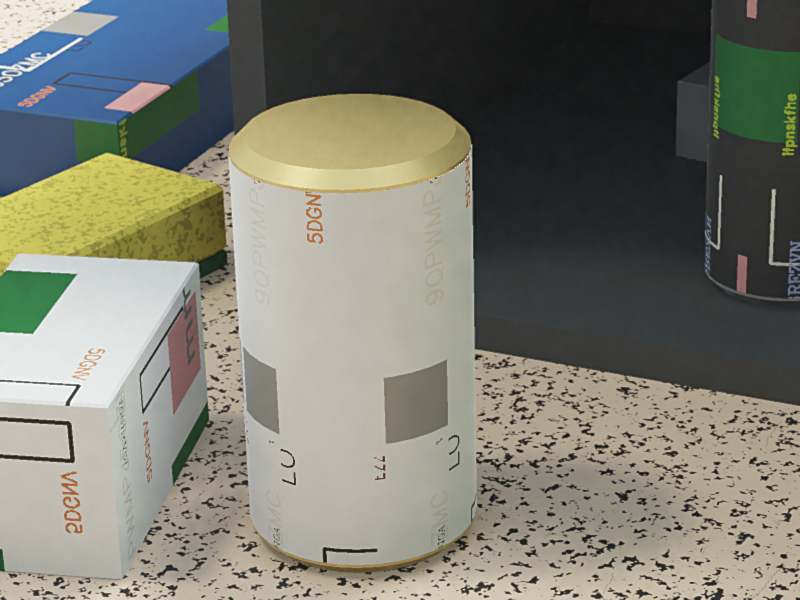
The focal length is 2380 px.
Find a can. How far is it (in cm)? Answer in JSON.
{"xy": [356, 328], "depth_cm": 63.5}
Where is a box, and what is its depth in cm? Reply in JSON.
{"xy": [94, 406], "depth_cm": 64.8}
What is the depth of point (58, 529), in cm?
66.6
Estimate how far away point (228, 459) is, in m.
0.73
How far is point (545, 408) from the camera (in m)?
0.76
